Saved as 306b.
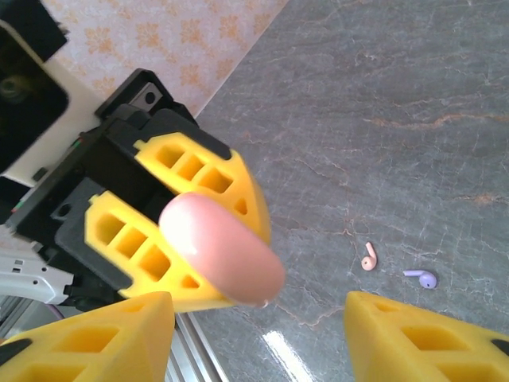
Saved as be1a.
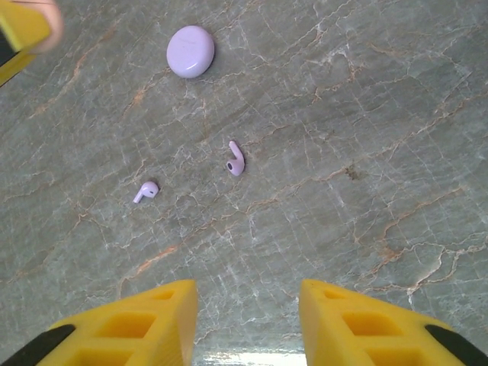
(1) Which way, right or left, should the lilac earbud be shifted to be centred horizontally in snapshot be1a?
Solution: Right
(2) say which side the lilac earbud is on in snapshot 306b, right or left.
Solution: Right
